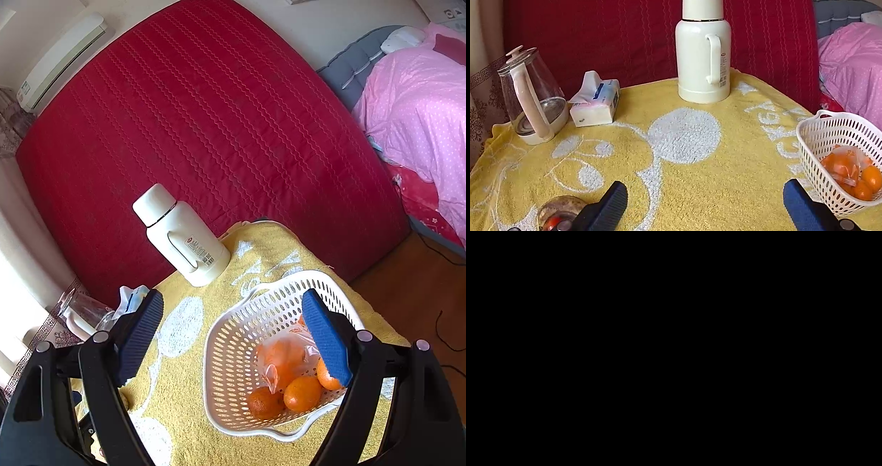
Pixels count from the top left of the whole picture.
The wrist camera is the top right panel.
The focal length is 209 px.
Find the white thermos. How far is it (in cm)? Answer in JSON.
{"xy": [704, 50], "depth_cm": 39.3}
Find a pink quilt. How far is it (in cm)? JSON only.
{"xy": [873, 71], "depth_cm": 81.7}
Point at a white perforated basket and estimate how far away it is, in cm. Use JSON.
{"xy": [815, 135], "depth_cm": 29.1}
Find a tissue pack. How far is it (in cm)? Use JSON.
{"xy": [596, 101], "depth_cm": 38.5}
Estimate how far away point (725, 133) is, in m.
0.368
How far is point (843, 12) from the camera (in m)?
1.272
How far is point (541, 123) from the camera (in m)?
0.296
